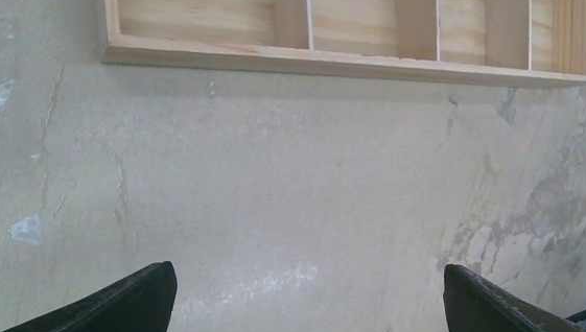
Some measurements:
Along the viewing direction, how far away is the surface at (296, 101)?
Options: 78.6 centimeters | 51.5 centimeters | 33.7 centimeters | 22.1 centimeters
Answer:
33.7 centimeters
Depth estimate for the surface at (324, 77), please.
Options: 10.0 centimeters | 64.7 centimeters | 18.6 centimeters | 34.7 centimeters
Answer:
34.7 centimeters
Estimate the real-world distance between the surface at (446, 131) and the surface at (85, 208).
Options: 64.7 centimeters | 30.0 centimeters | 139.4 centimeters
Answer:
30.0 centimeters
